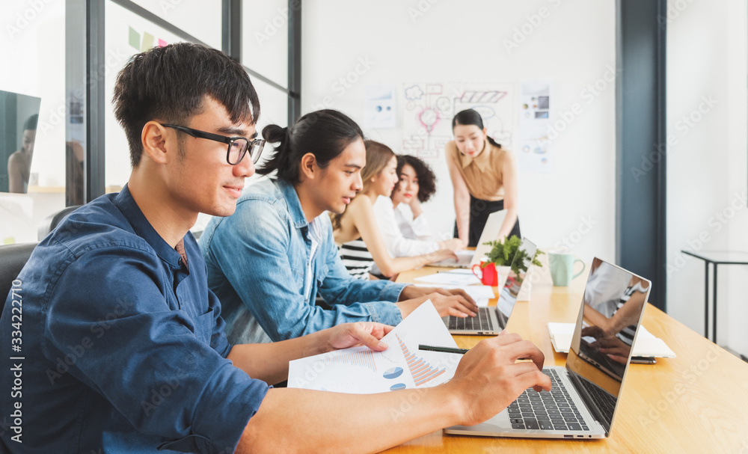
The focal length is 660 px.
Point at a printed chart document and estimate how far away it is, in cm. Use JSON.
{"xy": [385, 362], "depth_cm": 92.1}
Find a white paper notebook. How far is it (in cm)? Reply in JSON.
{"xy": [639, 345], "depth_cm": 102.9}
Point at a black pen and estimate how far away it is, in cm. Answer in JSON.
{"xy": [442, 349], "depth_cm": 93.2}
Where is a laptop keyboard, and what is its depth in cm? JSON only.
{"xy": [546, 408], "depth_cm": 81.1}
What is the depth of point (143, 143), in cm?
80.9
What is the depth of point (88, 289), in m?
0.66
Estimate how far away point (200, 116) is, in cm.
81.4
